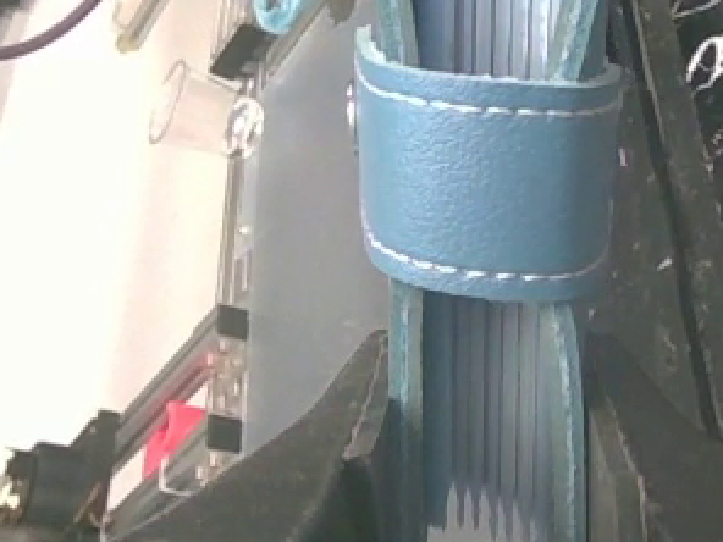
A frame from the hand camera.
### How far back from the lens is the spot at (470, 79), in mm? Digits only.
97

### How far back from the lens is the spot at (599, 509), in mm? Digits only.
104

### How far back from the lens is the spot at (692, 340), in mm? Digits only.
464

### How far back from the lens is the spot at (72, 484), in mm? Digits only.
1147

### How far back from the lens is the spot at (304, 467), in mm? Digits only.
95

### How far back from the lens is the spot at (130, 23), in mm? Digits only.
1604

